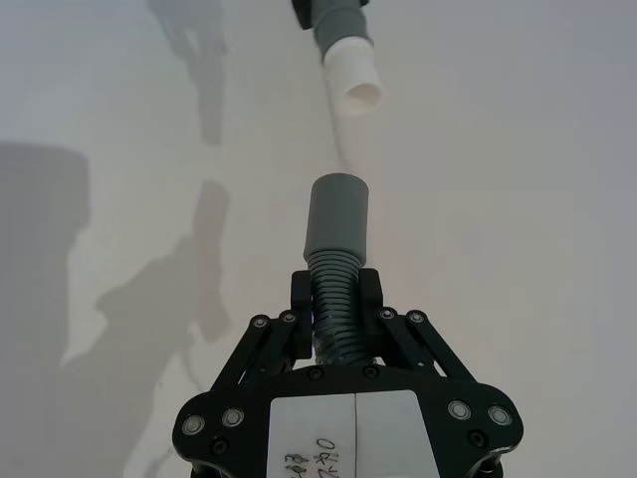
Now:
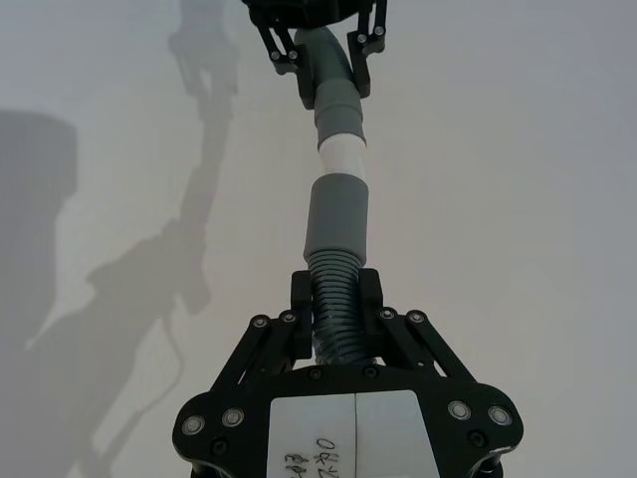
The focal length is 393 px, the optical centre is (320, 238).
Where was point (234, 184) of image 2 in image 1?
[238, 143]
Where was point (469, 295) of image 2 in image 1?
[494, 230]
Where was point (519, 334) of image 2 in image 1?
[551, 262]
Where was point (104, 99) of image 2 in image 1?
[89, 63]
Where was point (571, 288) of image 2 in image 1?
[601, 208]
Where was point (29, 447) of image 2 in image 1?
[75, 420]
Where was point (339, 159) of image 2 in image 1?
[348, 68]
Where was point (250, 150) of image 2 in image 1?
[249, 107]
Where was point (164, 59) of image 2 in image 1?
[145, 18]
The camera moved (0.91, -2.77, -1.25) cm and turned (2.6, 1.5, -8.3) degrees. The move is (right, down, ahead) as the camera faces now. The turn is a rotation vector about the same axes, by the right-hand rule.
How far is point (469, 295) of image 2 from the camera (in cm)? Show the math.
Match in image 1: (494, 230)
Lens distortion: small
With the camera's turn undone = (494, 230) rotated by (-2.6, -1.5, 8.3) degrees = (480, 272)
Shift in y = 272 - 295 = -23 px
Pixels from centre = 272 - 238 = 34 px
Depth = (focal length * move down - pixels from centre * move ahead) / shift = (393 * (-2.77) - 34 * (-1.25)) / (-23) = (-1088.61 - (-42.5)) / (-23) = -1046.11 / (-23) = 45.5 cm
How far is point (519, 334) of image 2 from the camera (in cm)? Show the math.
Match in image 1: (551, 262)
Lens distortion: small
With the camera's turn undone = (551, 262) rotated by (-2.6, -1.5, 8.3) degrees = (532, 312)
Shift in y = 312 - 334 = -22 px
Pixels from centre = 312 - 238 = 74 px
Depth = (focal length * move down - pixels from centre * move ahead) / shift = (393 * (-2.77) - 74 * (-1.25)) / (-22) = (-1088.61 - (-92.5)) / (-22) = -996.11 / (-22) = 45.3 cm
